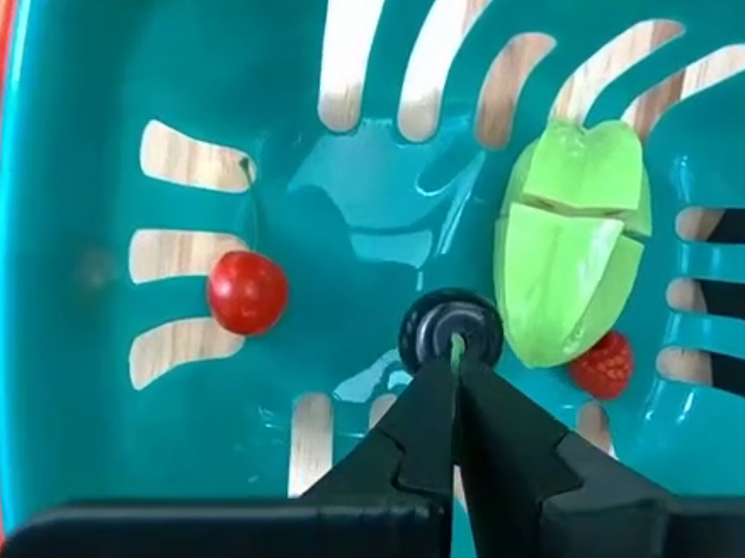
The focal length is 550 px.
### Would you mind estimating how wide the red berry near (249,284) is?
2.3 centimetres

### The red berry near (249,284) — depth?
16.3 centimetres

